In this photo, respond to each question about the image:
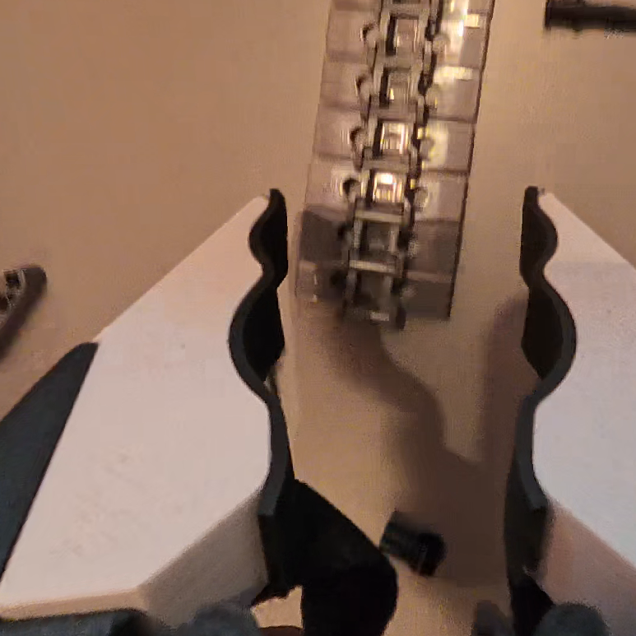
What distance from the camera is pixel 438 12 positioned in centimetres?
14.8

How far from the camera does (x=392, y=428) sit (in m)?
0.173

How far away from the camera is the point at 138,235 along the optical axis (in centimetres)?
18.3

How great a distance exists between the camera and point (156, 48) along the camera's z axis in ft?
0.564

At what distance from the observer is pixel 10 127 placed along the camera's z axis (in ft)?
0.618

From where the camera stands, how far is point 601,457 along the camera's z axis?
0.073 metres
